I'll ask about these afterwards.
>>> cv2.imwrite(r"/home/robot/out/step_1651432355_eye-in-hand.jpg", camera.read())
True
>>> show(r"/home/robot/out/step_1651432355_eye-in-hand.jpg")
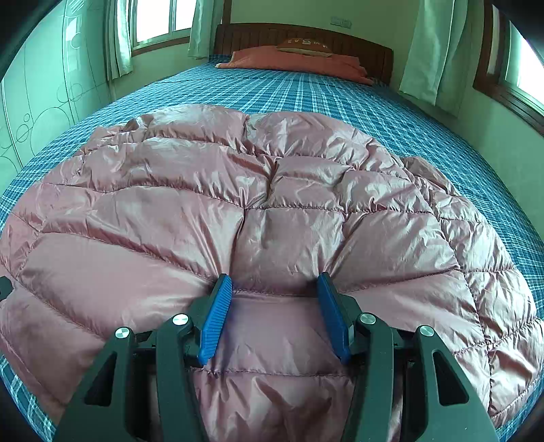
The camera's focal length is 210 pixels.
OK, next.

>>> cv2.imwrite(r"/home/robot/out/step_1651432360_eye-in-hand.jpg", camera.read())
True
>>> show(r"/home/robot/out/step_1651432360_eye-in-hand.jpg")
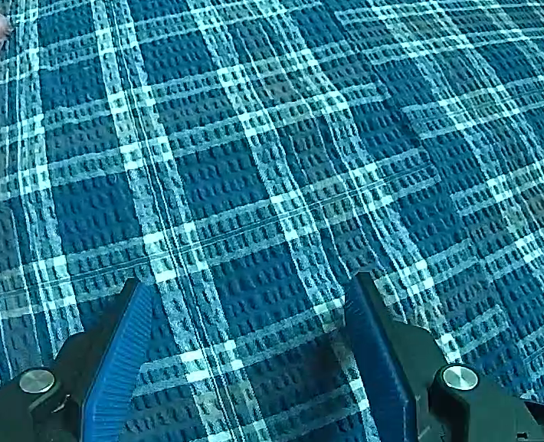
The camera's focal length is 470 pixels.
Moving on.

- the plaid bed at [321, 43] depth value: 16.5 cm.
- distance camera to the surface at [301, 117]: 14.7 cm.
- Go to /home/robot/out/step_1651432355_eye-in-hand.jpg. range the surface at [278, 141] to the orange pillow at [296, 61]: 122.1 cm.
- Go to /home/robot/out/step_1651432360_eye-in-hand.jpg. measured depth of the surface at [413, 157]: 14.6 cm.
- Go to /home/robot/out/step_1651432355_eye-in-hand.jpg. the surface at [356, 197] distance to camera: 14.5 cm.
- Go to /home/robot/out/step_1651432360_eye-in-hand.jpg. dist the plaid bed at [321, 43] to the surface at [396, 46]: 3.1 cm.
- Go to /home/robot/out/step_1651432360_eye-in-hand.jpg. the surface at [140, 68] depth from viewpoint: 14.9 cm.
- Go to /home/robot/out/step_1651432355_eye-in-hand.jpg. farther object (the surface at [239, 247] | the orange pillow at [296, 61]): The orange pillow at [296, 61].
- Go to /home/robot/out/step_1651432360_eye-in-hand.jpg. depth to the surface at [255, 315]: 11.8 cm.
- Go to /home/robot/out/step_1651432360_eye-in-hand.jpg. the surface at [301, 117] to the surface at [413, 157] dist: 3.9 cm.
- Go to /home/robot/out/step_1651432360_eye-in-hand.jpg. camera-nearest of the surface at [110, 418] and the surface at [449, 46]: The surface at [110, 418].
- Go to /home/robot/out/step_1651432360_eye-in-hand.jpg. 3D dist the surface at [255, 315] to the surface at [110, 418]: 4.9 cm.
